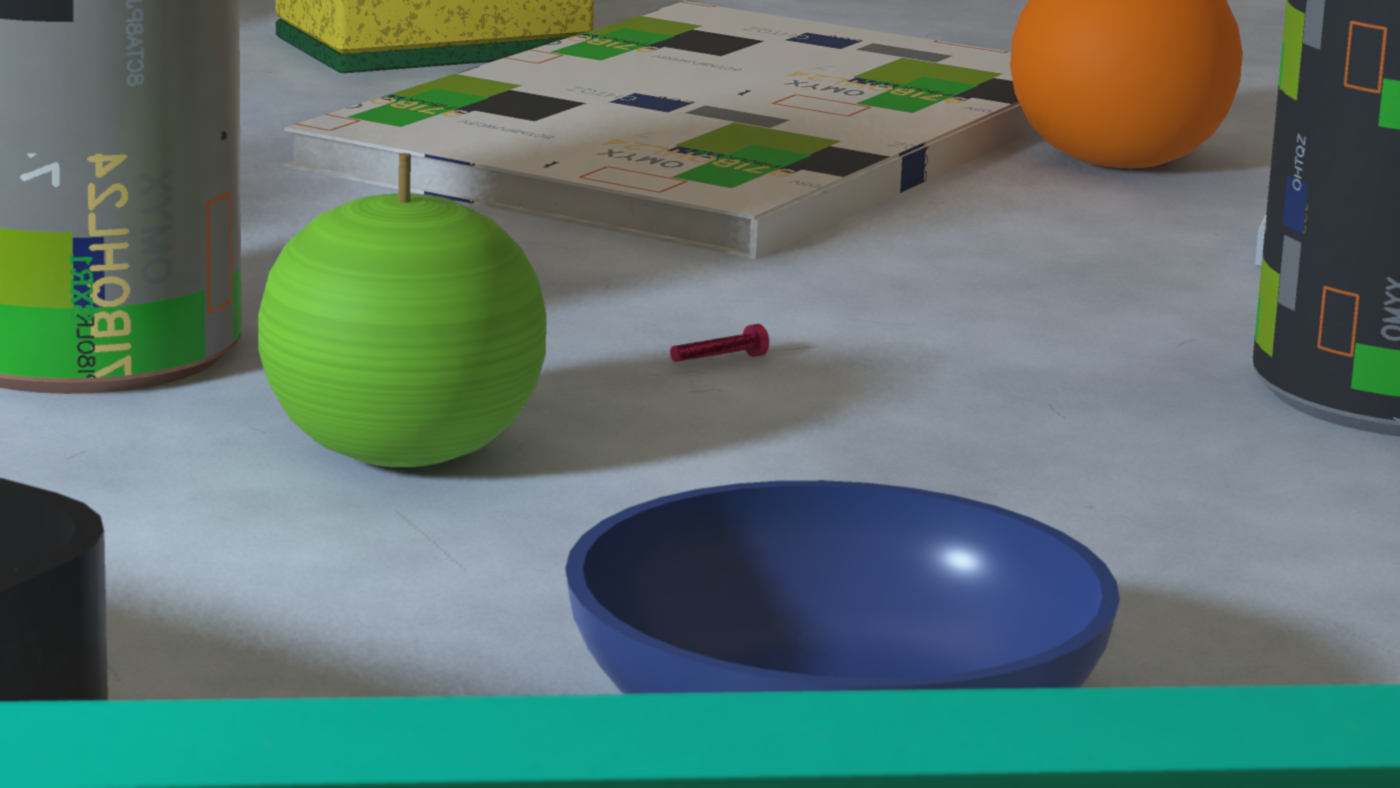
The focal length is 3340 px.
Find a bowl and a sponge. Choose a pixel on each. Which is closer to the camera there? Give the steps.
Bowl: at (836, 593), depth ≈ 62.0 cm
Sponge: at (425, 30), depth ≈ 105.7 cm
Comparison: 62.0 < 105.7
Answer: bowl
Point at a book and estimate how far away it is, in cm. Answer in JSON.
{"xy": [685, 126], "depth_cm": 95.3}
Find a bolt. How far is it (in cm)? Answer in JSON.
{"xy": [724, 345], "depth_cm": 78.2}
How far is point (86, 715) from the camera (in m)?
0.327
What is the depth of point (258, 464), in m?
0.706
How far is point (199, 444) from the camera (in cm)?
71.6
